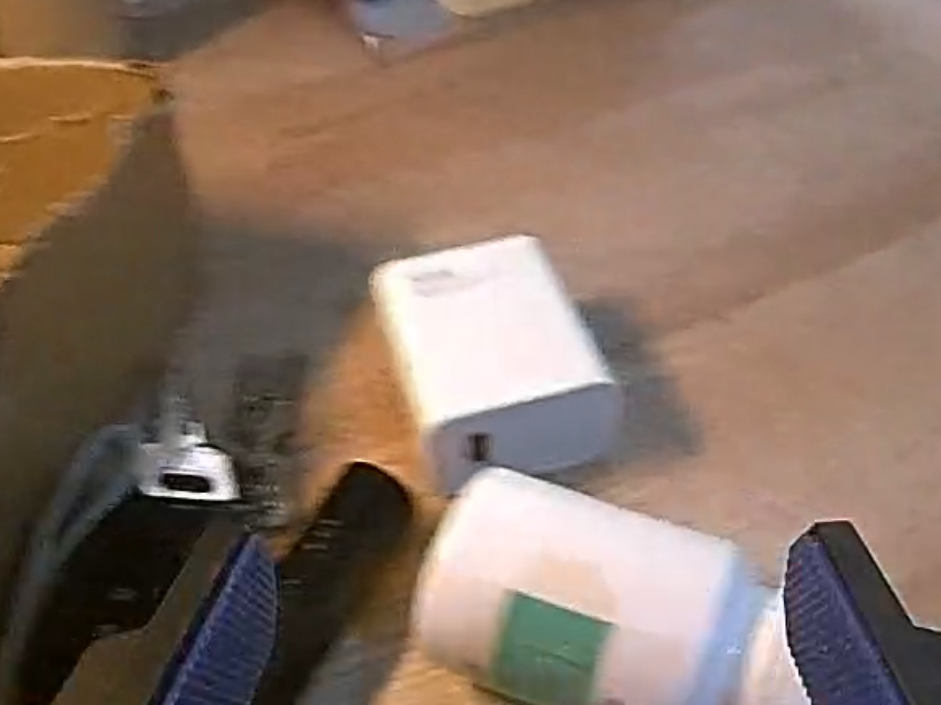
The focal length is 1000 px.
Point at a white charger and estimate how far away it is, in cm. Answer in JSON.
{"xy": [502, 373], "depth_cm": 22.7}
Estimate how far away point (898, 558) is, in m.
0.216
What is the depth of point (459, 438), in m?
0.222
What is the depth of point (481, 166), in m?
0.335
